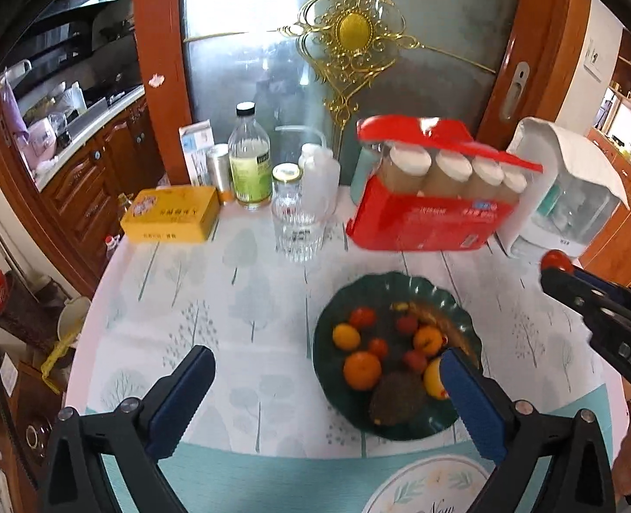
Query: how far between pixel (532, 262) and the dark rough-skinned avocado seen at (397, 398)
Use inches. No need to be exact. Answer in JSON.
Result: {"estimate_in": 19}
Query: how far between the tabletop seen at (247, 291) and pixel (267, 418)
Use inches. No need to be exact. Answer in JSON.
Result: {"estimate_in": 7}
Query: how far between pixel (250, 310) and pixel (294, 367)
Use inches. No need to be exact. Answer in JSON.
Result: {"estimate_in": 4}
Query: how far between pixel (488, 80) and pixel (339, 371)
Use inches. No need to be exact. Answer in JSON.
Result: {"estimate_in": 24}
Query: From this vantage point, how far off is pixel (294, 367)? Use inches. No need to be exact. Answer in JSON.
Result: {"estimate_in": 13}
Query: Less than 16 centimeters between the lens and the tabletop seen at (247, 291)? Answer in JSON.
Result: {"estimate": false}
